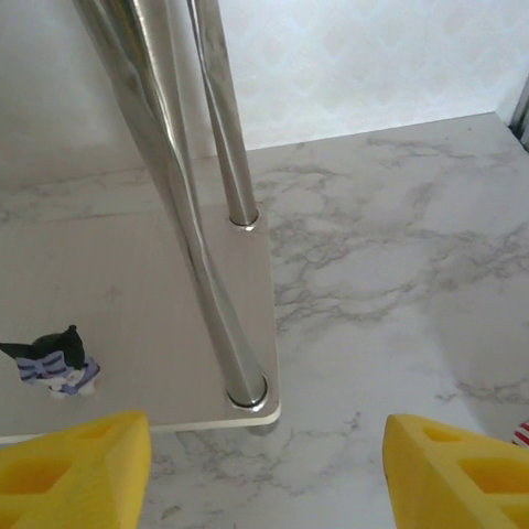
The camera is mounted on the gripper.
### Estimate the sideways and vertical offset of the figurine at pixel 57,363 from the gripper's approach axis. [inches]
Left: 5.1in, then down: 3.6in.

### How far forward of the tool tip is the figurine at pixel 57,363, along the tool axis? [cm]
Roughly 14.5cm.

